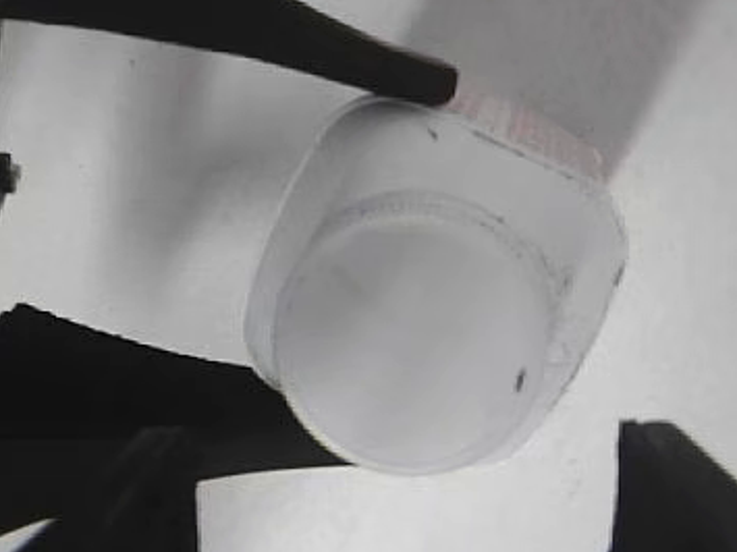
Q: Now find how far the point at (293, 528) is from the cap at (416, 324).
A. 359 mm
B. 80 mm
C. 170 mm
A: C.
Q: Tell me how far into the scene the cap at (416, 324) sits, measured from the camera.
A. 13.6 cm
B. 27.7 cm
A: A.
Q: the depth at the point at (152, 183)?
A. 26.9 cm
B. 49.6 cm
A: A.
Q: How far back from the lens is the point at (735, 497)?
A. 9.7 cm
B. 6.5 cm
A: A.
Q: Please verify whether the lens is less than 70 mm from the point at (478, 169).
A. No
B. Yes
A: A.
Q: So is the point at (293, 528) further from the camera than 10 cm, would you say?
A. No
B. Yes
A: B.
